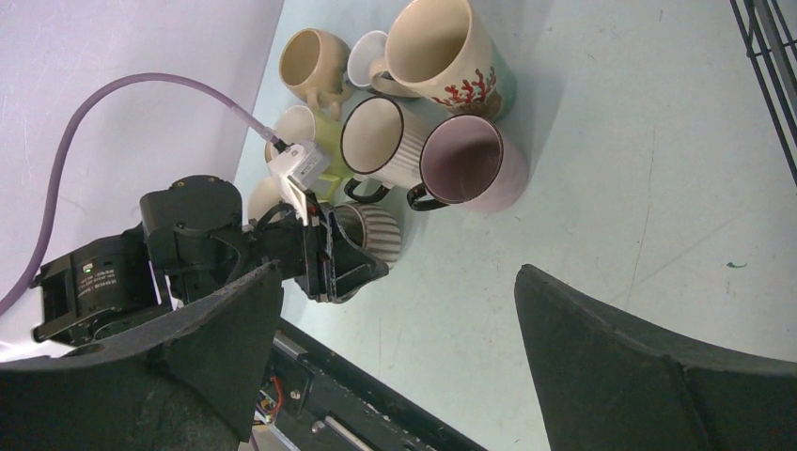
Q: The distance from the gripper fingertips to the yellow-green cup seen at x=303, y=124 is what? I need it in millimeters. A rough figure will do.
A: 395mm
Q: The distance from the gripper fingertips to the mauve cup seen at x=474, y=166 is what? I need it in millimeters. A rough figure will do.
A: 325mm
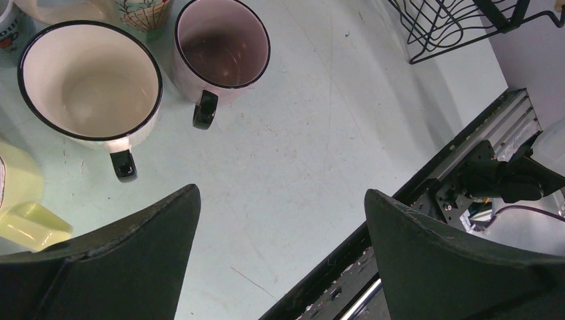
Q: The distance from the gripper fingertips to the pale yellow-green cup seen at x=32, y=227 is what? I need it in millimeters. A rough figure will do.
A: 163mm
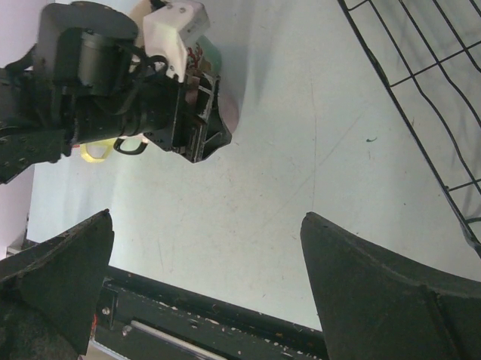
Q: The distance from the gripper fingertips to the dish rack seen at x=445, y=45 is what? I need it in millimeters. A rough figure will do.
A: 389mm
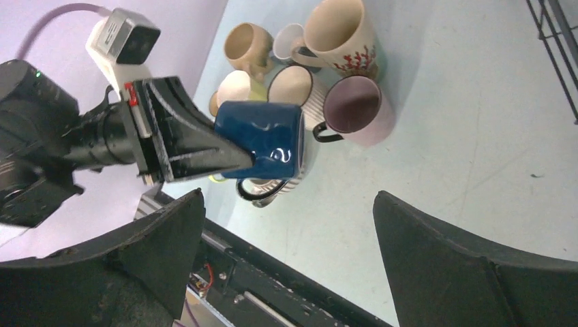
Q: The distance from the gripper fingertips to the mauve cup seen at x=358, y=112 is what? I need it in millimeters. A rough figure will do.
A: 367mm
